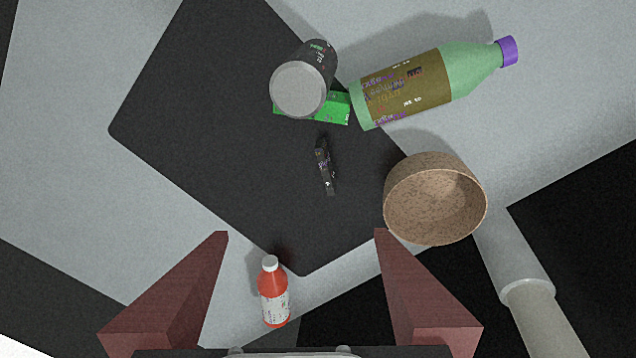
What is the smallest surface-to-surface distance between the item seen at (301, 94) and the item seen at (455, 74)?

~2 cm

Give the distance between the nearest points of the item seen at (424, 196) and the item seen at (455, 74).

~7 cm

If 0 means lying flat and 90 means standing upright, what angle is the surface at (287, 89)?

~0 deg

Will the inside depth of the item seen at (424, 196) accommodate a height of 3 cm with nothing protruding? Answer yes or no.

yes

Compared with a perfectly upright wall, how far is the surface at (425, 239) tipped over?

~2 deg

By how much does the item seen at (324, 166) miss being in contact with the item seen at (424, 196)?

~7 cm

